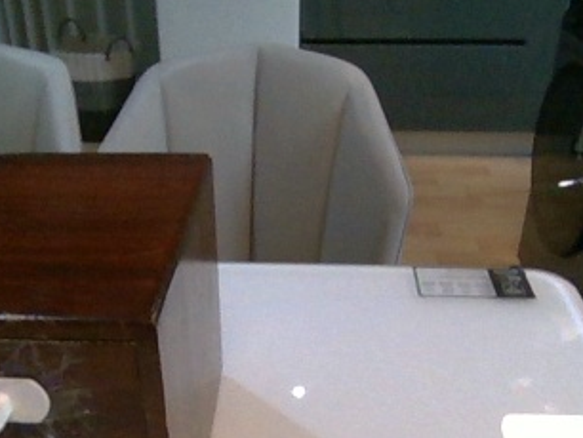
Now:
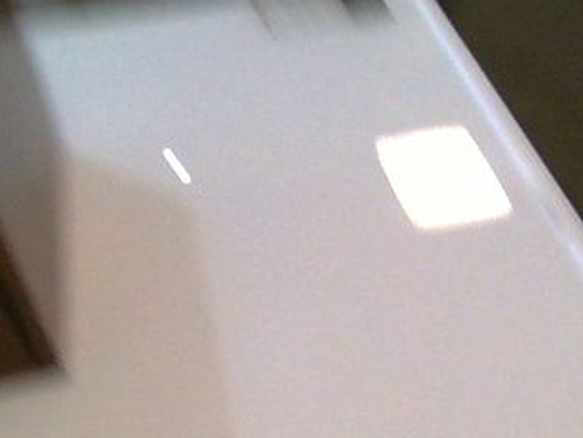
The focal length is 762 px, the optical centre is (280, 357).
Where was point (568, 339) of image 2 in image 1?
out of view
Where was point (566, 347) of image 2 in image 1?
out of view
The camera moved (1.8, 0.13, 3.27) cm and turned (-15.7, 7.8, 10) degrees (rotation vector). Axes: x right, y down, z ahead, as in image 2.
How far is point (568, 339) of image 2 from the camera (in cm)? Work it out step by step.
Match in image 1: out of view, so can't triangulate
Depth by eye ≈ 52.9 cm
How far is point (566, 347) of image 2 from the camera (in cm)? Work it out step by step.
Match in image 1: out of view, so can't triangulate
Depth by eye ≈ 52.6 cm
